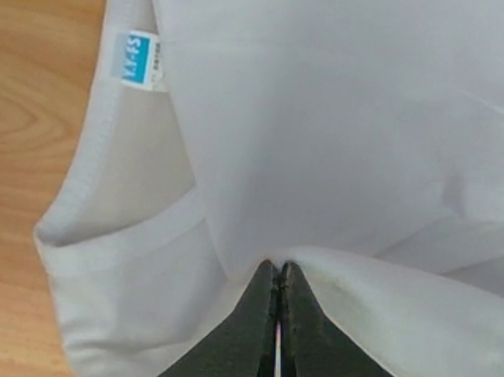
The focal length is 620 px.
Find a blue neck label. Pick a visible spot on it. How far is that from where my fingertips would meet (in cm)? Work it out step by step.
Where the fingertips would meet: pixel (278, 286), depth ~ 14.9 cm
Blue neck label: pixel (138, 57), depth ~ 28.4 cm
Forward = object depth - fingertip depth = 28.4 - 14.9 = 13.5 cm
Right of the fingertips ~ -6.5 cm
Down from the fingertips ~ -8.6 cm
Total distance = sqrt(forward**2 + right**2 + down**2) = sqrt(13.5**2 + (-6.5)**2 + (-8.6)**2) = 17.3 cm
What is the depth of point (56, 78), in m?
0.281
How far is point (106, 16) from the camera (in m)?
0.281
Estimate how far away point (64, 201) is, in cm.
28.4
